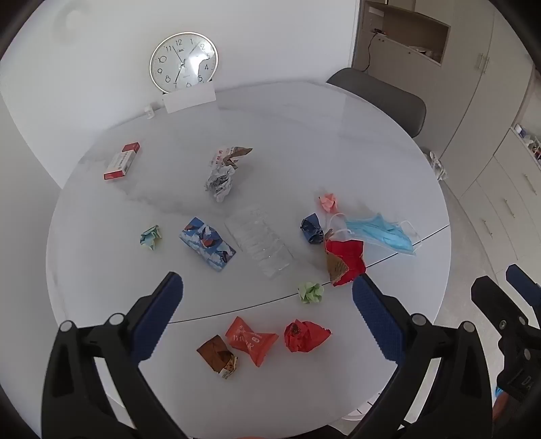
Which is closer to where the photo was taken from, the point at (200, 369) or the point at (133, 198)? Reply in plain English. The point at (200, 369), it seems.
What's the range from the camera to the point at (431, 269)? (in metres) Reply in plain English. Its depth is about 0.317 m.
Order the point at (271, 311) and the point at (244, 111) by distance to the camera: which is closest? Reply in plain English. The nearer one is the point at (271, 311).
